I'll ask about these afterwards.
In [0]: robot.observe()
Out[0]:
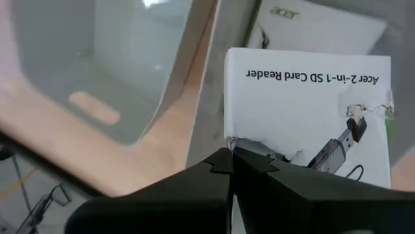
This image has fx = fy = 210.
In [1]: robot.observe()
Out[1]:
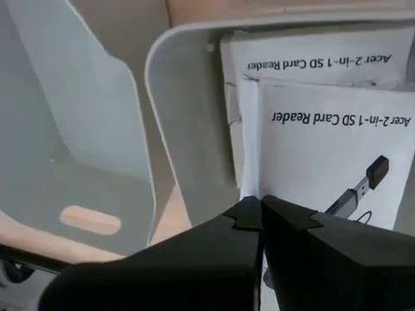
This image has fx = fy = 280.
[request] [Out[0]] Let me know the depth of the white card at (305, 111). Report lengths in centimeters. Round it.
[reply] Around 12 centimetres.
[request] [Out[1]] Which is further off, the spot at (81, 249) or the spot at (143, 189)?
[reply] The spot at (81, 249) lies farther out.
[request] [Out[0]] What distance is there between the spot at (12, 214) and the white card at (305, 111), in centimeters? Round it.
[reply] My estimate is 454 centimetres.
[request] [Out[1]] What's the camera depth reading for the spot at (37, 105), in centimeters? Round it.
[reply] Roughly 27 centimetres from the viewpoint.
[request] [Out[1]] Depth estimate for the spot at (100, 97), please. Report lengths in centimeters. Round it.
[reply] About 25 centimetres.
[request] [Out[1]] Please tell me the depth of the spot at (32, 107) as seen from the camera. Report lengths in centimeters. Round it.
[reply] Looks like 26 centimetres.
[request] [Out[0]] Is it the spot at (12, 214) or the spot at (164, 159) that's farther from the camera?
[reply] My answer is the spot at (12, 214).
